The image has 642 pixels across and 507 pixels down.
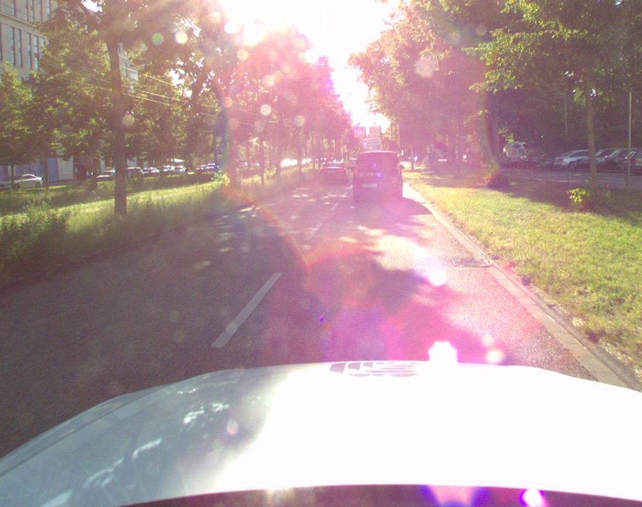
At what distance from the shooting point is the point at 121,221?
12002 millimetres

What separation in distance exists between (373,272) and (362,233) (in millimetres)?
3992

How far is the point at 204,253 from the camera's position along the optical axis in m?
9.54

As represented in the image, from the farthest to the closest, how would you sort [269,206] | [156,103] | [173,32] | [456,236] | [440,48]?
[156,103] > [440,48] > [269,206] > [173,32] > [456,236]

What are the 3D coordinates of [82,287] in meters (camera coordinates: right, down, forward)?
(-2.97, 0.37, 7.33)

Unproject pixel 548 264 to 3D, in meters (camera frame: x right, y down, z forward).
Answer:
(2.95, 0.14, 6.92)

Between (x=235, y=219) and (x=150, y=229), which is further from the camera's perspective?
(x=235, y=219)

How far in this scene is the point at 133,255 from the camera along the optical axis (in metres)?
9.70

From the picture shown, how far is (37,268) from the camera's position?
25.6 feet

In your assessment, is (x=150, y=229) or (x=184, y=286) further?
(x=150, y=229)

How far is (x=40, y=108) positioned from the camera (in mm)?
31218

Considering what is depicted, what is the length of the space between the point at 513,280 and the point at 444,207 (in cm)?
808

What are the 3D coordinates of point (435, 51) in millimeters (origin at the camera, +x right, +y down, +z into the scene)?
(4363, -7546, 19415)

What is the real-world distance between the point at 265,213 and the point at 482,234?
8.12 meters

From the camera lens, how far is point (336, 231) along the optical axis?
11604 millimetres

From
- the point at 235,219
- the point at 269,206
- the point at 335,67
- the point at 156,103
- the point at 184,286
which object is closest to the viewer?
the point at 184,286

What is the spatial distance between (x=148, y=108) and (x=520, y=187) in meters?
29.7

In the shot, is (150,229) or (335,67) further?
(335,67)

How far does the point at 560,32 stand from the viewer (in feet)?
33.2

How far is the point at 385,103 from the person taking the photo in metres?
53.5

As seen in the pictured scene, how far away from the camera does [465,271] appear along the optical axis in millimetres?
7372

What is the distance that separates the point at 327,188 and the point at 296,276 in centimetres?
2200

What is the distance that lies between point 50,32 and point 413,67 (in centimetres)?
2154
